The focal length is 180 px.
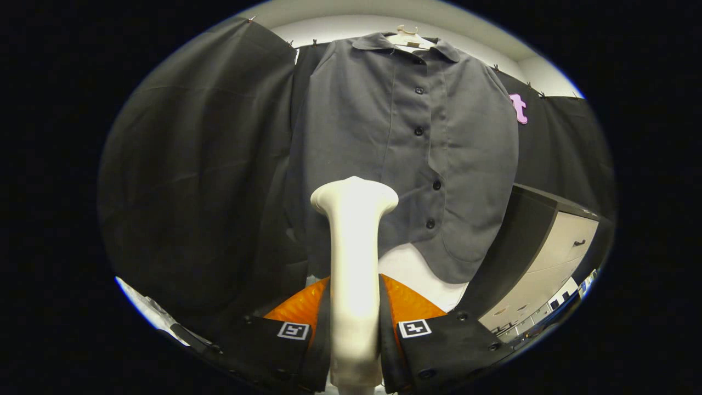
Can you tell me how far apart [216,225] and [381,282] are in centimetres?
79.6

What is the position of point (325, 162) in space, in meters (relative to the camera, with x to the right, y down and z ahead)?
(-0.054, -0.083, 0.299)

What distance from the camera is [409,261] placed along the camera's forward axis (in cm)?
31.2

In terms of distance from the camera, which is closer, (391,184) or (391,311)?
(391,311)

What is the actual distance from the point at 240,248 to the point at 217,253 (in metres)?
0.155

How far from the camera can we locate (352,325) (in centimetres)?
7.8

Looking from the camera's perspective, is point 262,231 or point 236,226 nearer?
point 236,226

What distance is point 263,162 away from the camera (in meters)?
0.854

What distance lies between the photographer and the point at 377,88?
0.896ft

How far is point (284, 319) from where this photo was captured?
0.233 ft

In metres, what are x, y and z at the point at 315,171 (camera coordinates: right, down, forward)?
(-0.071, -0.067, 0.301)

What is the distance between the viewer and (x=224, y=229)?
649 millimetres

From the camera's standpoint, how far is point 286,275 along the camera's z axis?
1.006 metres

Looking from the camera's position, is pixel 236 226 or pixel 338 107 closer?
pixel 338 107

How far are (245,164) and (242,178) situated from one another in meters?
0.078

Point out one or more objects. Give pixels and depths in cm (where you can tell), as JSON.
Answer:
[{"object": "white garment steamer", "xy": [354, 263], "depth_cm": 11.5}, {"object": "grey button-up shirt", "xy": [406, 153], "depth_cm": 29.3}, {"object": "pale hanger", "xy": [408, 38]}]

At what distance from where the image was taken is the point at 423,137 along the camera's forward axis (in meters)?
0.281

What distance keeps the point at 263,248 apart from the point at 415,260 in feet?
2.961
